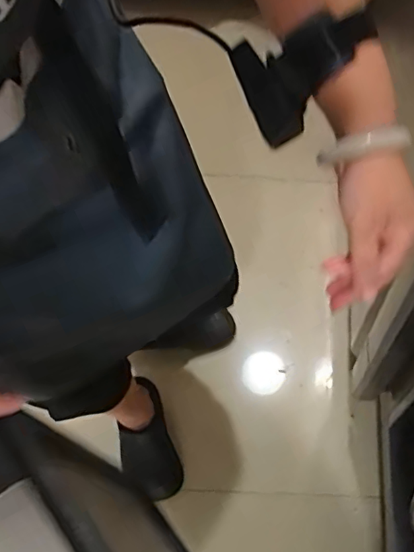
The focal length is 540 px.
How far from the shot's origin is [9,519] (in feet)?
1.347

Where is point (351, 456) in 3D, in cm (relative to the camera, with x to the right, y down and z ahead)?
(31.5, 39.1, 109.3)

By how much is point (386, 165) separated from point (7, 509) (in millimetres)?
368

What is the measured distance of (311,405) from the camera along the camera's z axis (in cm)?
116.1

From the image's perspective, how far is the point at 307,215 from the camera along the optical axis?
4.355 feet

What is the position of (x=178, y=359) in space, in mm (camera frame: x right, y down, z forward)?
(-55, 193, 1209)

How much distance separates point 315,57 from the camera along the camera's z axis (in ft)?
1.216

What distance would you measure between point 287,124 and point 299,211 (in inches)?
37.13

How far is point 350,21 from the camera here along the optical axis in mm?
358

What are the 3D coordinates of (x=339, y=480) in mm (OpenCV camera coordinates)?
(286, 438, 1078)

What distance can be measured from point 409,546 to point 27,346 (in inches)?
26.62

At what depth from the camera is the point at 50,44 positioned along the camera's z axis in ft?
1.272

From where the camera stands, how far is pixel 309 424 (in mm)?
1144

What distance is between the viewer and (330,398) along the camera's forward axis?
115.6 cm

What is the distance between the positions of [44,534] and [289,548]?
0.787m

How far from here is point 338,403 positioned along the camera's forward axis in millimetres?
1148

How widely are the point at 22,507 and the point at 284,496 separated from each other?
79.6 centimetres

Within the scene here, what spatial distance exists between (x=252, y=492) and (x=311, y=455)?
0.149 m
